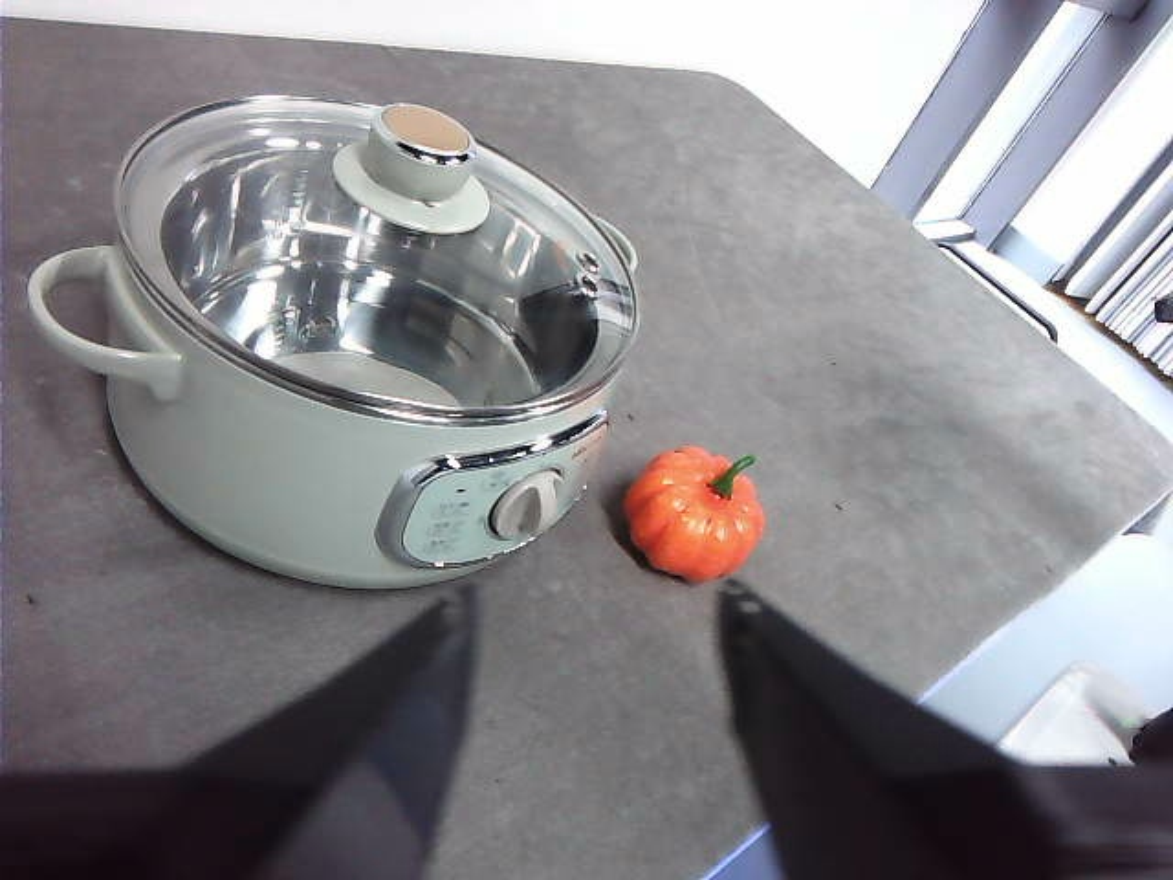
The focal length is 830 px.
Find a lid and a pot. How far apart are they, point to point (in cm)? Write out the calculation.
Lid: at (356, 252), depth ≈ 47.0 cm
Pot: at (372, 329), depth ≈ 50.9 cm
Offset in the image plane ≈ 3.8 cm
Depth offset = 50.9 − 47.0 = 3.9 cm
Distance = √(offset in the image plane² + depth offset²) = √(3.8² + 3.9²) = 5.4 cm
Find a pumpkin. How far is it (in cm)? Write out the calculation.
Location: (693, 512)
Edge pixels: (682, 447), (707, 579)
Apparent size = √((707 − 682)² + (579 − 447)²) = 134 px
Actual size ≈ 8.0 cm
Depth = focal length × actual size ÷ apparent size = 830 × 8.0 ÷ 134 = 49.6 cm
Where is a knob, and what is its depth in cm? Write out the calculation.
Location: (523, 512)
Edge pixels: (490, 525), (556, 493)
Apparent size = √((556 − 490)² + (525 − 493)²) = 73 px
Actual size ≈ 3.3 cm
Depth = focal length × actual size ÷ apparent size = 830 × 3.3 ÷ 73 = 37.5 cm
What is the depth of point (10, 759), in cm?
31.5
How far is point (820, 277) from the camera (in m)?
0.85
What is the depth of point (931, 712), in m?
0.09
